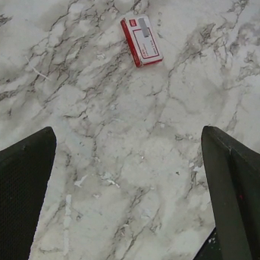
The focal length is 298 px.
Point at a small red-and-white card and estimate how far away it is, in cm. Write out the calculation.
Pixel: (142, 41)
Endpoints: (132, 16), (150, 64)
Apparent span = √((150 − 132)² + (64 − 16)²) = 51 px
Physical span ≈ 7.0 cm
Depth = focal length × physical span / apparent span = 298 × 7.0 / 51 = 40.9 cm
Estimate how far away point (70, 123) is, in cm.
35.3
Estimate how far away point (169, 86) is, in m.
0.422
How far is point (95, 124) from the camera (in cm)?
36.6
